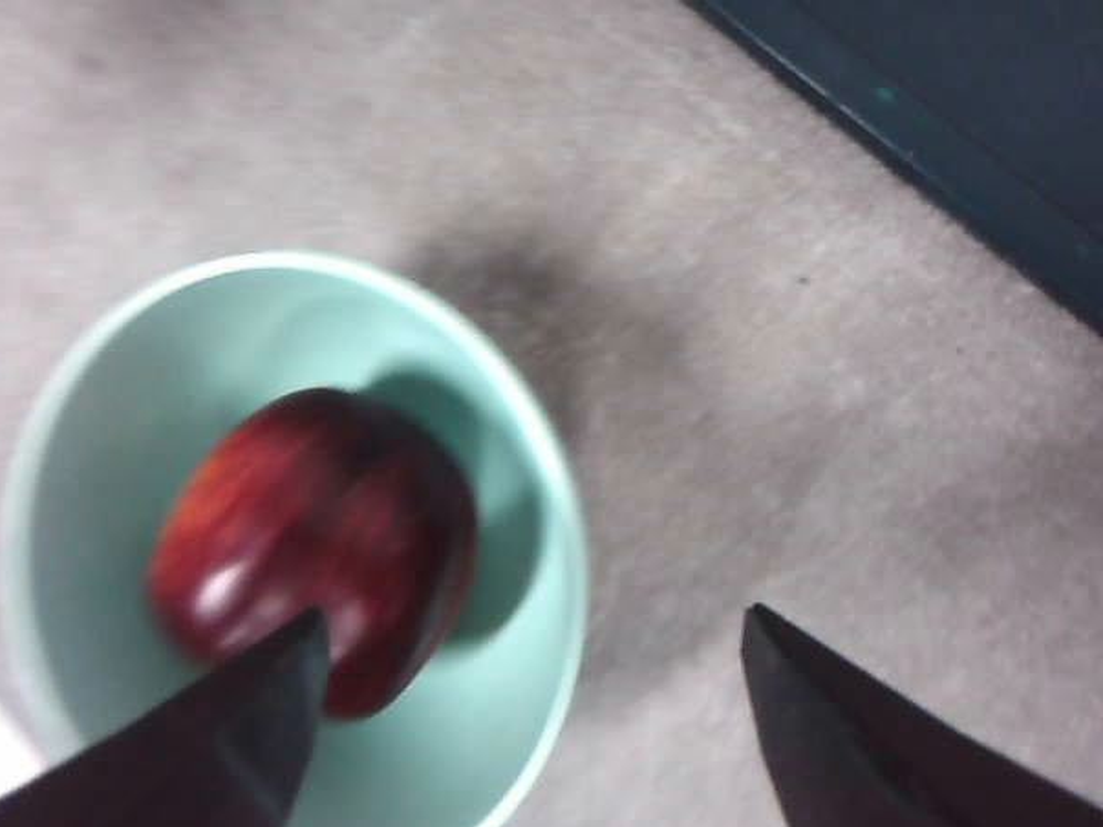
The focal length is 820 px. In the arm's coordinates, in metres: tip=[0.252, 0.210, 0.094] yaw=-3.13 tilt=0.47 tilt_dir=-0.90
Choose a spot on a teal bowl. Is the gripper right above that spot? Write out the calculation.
Teal bowl: at (410, 787)
Where the gripper would land: (571, 607)
Error right in the picture: about -0.040 m
Error up in the picture: about -0.045 m
Picture right, in the arm's axes = (cos(yaw), sin(yaw)) = (cos(-3.13), sin(-3.13)) = (-1.000, -0.012)
Picture up, in the arm's axes = (-sin(yaw), cos(yaw)) = (0.012, -1.000)
Move = error right * picture right + error up * picture up = -0.040 * (-1.000, -0.012) + (-0.045) * (0.012, -1.000) = (0.039, 0.045) m
Goal = tip + move = (0.252, 0.210) + (0.039, 0.045) = (0.291, 0.255) m
Distance to move = sqrt(0.039^2 + 0.045^2) = 0.060 m
Lined up (within 0.02 m)? 0.060 >= 0.02, so no
